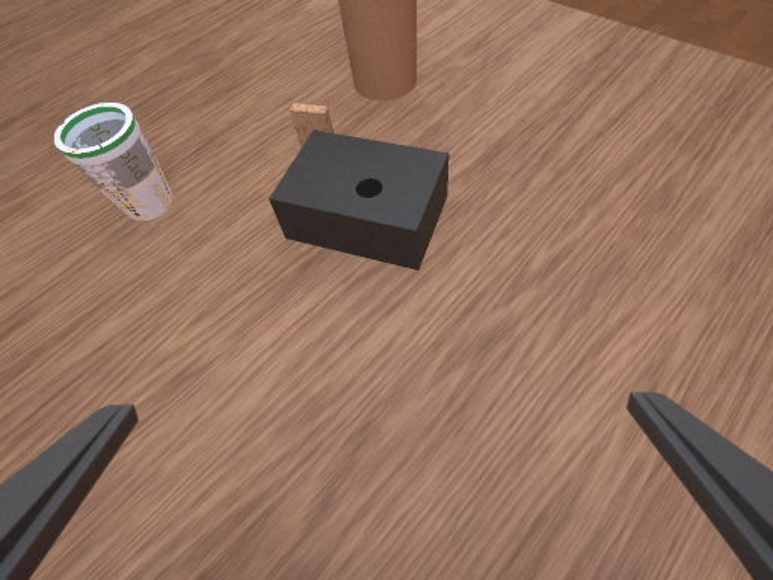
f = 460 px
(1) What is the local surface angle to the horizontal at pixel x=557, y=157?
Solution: 0°
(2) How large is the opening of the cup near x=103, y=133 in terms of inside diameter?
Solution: 47 mm
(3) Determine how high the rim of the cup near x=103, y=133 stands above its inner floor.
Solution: 73 mm
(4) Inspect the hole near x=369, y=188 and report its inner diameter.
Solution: 19 mm
